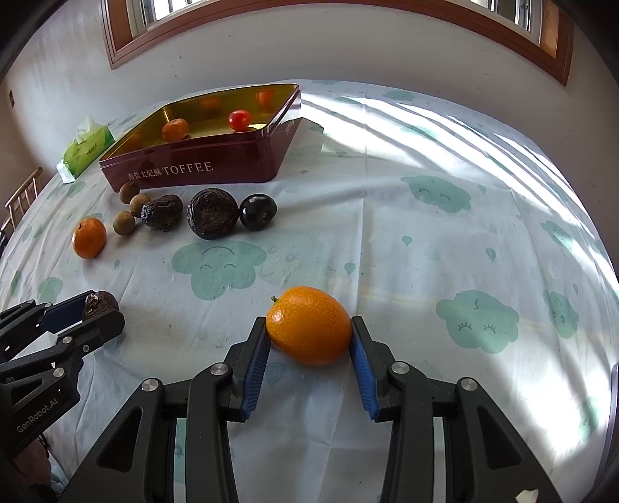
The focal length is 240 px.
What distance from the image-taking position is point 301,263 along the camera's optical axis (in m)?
0.153

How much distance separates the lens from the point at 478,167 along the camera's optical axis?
223 mm

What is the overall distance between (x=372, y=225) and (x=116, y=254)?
0.223 metres

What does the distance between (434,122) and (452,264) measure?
0.288 m

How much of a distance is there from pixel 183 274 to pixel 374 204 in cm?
15.5

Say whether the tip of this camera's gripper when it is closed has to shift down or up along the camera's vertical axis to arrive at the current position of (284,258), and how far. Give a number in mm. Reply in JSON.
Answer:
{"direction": "up", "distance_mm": 39}

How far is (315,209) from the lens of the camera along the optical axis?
0.180m

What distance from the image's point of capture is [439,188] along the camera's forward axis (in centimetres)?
19.3

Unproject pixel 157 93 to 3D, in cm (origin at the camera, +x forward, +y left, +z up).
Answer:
(56.9, 55.0, 61.7)

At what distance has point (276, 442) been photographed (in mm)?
92

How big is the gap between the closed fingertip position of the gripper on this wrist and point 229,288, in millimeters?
57

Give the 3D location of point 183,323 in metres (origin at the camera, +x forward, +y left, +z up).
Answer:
(0.132, 0.078, -0.038)

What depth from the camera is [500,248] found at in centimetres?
15.3

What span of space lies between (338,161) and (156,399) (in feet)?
0.758

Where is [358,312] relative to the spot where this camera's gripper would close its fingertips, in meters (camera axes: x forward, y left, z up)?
(0.003, -0.028, 0.008)

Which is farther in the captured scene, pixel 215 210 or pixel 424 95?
pixel 424 95

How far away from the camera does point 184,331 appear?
5.06 inches

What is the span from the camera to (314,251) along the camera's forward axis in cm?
15.8

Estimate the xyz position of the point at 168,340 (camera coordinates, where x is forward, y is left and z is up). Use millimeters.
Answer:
(125, 88, -49)

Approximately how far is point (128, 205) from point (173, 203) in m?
0.104

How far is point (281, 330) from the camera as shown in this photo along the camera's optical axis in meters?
0.102

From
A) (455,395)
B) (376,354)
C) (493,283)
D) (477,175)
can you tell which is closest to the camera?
(455,395)

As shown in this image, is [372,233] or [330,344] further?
[372,233]

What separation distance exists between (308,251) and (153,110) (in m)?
0.646

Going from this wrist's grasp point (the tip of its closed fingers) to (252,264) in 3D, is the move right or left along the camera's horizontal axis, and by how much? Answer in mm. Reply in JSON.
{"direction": "left", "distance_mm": 38}

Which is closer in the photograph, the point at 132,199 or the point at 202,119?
the point at 132,199

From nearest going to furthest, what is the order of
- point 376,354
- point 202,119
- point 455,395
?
point 455,395
point 376,354
point 202,119
